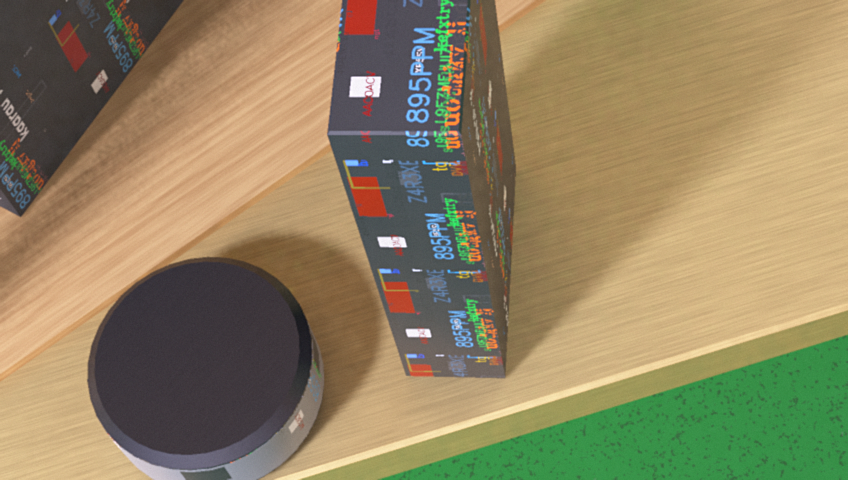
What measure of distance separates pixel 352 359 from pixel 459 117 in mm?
194

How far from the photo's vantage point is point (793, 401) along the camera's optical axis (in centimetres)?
148.3

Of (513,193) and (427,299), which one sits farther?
(513,193)

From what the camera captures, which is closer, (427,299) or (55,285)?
(427,299)

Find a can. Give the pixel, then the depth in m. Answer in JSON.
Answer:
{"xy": [206, 372], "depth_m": 0.590}

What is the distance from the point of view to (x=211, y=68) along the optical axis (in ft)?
2.253

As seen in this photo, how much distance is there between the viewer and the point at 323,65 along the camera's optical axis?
2.234ft

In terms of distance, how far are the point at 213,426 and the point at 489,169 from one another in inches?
5.52

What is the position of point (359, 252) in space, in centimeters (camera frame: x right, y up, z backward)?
(-2.6, -0.5, -64.5)

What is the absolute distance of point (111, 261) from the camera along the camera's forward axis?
650 millimetres

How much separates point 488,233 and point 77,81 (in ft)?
0.696

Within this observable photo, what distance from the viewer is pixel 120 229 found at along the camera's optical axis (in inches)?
25.84

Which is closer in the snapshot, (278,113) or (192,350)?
(192,350)

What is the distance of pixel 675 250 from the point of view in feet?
2.067

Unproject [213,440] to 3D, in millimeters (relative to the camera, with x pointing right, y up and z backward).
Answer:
(-75, -72, -578)

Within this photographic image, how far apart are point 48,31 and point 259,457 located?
0.608ft

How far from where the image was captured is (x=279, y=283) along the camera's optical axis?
23.89 inches

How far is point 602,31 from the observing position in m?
0.679
